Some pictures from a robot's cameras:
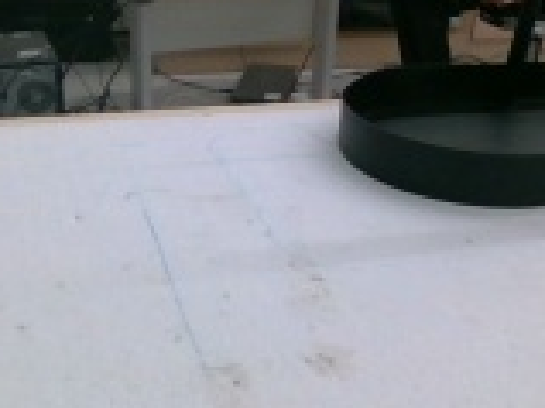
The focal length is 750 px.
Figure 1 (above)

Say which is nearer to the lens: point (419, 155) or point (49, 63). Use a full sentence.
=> Of the two, point (419, 155) and point (49, 63), the one nearest the camera is point (419, 155).
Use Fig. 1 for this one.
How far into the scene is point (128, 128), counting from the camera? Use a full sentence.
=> The estimated depth of point (128, 128) from the camera is 47 cm.
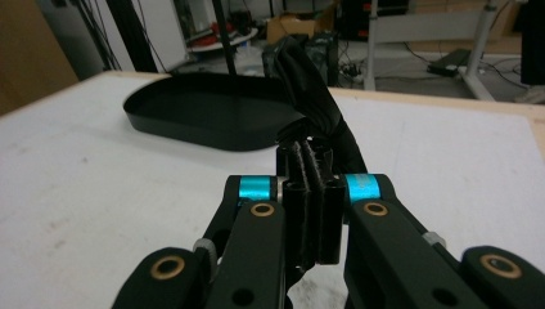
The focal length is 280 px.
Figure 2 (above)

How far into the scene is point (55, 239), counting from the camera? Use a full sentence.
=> The distance between the lens and point (55, 239) is 26 cm.
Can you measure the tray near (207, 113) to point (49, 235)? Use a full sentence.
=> From the tray near (207, 113) to point (49, 235) it is 25 cm.
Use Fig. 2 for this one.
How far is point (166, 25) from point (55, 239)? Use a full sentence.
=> Taking depth into account, point (166, 25) and point (55, 239) are 240 cm apart.
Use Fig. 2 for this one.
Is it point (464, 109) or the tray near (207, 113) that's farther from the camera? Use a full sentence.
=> As for point (464, 109) and the tray near (207, 113), the farther away is the tray near (207, 113).
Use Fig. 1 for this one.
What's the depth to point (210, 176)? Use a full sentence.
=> Seen from the camera, point (210, 176) lies at a depth of 41 cm.
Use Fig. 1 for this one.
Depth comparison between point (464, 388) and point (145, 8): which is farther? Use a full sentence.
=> Of point (464, 388) and point (145, 8), the more remote from the camera is point (145, 8).
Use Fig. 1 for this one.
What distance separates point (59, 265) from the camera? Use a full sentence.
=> Along the camera's viewing axis, point (59, 265) is 32 cm out.
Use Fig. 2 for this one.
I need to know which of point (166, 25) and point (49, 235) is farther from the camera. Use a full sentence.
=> Between point (166, 25) and point (49, 235), the one lying at greater depth is point (166, 25).
